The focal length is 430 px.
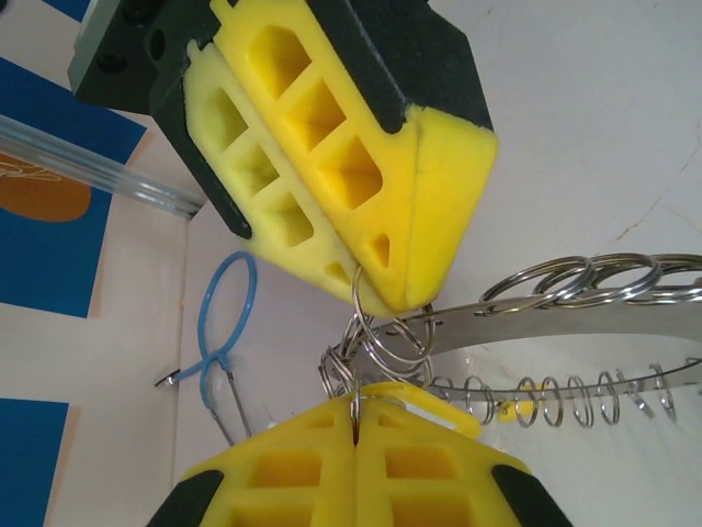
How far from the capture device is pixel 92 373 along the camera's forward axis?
0.60 meters

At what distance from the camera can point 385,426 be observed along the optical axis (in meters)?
0.08

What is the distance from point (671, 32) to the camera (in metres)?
0.26

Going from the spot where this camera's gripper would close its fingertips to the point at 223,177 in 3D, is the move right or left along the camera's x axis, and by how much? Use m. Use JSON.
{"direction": "left", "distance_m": 0.028}

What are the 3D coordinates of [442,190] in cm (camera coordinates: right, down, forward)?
(1.6, -1.3, 7.8)

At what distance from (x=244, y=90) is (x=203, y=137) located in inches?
0.59

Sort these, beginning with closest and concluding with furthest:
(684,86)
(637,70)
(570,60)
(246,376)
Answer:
(684,86) → (637,70) → (570,60) → (246,376)

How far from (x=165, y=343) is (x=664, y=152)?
0.69 meters

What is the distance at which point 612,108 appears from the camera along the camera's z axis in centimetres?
27.3

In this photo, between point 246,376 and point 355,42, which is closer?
point 355,42

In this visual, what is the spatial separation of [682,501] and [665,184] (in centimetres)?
15.9

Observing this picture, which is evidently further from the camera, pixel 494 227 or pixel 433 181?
pixel 494 227

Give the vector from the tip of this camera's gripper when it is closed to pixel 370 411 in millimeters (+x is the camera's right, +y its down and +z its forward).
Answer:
(2, -6, -10)

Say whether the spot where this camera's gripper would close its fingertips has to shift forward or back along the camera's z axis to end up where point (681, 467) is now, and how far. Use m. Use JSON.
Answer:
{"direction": "forward", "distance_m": 0.105}

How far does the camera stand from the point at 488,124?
9.1 centimetres

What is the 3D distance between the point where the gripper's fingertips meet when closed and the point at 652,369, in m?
0.20

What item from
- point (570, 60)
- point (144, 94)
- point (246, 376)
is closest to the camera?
point (144, 94)

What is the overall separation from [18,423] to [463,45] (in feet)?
2.12

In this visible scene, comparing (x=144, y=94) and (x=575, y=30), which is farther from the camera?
(x=575, y=30)

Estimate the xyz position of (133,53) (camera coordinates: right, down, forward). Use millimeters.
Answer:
(-51, -49, 100)

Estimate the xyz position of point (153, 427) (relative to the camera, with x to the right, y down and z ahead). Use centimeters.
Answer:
(-28.5, 23.6, 61.4)

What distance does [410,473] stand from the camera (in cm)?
7.3

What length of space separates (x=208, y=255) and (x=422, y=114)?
0.67 metres

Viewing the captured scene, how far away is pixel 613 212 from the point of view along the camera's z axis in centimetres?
25.4

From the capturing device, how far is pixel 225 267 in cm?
62.5

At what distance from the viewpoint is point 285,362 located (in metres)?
0.45

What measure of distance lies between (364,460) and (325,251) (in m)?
0.04
